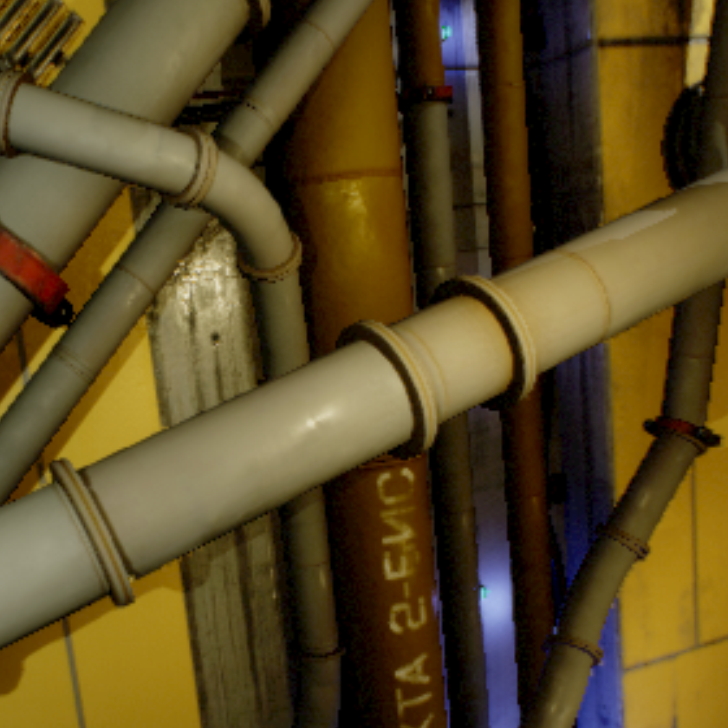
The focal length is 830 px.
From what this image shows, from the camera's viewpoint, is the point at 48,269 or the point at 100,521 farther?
the point at 48,269

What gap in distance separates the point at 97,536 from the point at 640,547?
11.9ft

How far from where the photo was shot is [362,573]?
4.69 meters

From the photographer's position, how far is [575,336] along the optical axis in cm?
401

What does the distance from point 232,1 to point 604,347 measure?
326 cm

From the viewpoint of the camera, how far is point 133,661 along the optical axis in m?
4.23

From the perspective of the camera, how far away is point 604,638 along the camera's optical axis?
19.8 feet

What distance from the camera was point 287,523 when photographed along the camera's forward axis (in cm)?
445

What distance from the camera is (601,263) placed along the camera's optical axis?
408cm

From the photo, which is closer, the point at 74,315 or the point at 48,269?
the point at 48,269

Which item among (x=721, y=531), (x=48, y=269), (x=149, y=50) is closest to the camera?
(x=48, y=269)

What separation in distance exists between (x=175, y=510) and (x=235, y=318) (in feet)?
5.25

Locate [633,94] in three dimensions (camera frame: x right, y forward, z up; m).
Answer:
(1.57, 5.72, 1.61)

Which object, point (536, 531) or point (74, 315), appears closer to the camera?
point (74, 315)

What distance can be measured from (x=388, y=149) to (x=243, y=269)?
1106 mm

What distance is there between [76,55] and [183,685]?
127 inches

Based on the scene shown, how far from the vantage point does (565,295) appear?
3966 millimetres

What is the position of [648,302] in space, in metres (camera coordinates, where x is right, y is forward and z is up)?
(1.26, 4.21, 0.25)

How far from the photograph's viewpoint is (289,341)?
14.1ft

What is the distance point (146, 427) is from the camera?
167 inches

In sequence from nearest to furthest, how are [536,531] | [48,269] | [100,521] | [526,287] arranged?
[100,521] < [48,269] < [526,287] < [536,531]

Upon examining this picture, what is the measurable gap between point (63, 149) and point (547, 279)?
217 cm

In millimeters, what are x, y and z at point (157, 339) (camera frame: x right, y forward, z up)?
(-1092, 4247, 123)
